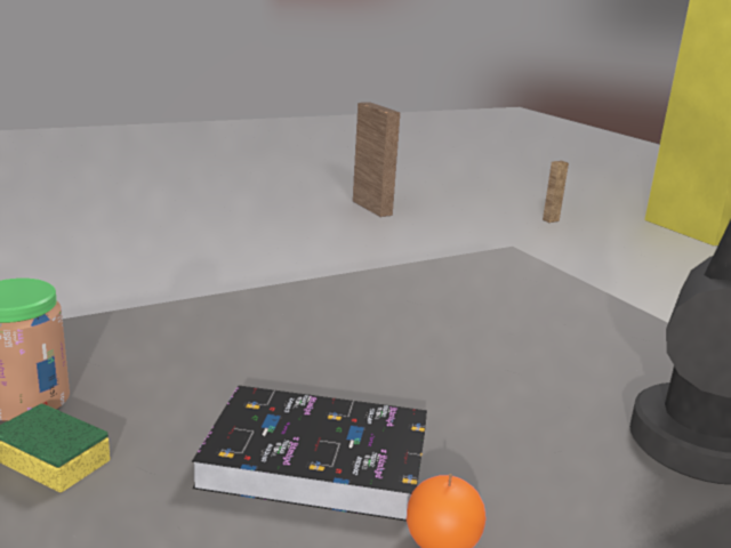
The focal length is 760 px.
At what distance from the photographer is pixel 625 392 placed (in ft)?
2.829

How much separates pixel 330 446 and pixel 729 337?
367 mm

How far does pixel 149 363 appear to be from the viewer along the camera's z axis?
858mm

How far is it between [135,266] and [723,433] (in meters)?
2.406

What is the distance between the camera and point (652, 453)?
738mm

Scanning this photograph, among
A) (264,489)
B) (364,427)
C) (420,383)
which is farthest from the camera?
(420,383)

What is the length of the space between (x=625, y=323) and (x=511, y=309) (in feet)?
0.507

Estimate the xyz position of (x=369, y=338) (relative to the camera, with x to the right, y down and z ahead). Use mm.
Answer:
(5, 81, 949)

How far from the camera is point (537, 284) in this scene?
114.8cm

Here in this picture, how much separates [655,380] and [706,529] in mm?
262

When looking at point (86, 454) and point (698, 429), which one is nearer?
point (86, 454)

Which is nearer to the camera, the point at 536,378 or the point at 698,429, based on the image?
the point at 698,429

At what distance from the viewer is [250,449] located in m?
0.671

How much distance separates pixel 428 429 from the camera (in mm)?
768

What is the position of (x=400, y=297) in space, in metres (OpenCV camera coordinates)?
(0.049, 0.033, 1.074)

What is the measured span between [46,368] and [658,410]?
0.604 meters

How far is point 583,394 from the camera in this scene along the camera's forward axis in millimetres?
852

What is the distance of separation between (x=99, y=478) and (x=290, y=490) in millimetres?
171

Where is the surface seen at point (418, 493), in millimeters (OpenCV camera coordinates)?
(42, 173, 596)

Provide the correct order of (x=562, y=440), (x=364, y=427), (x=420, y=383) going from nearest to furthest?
1. (x=364, y=427)
2. (x=562, y=440)
3. (x=420, y=383)

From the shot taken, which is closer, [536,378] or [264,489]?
[264,489]

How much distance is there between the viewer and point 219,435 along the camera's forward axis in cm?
68.7

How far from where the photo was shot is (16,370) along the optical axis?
71.1 centimetres
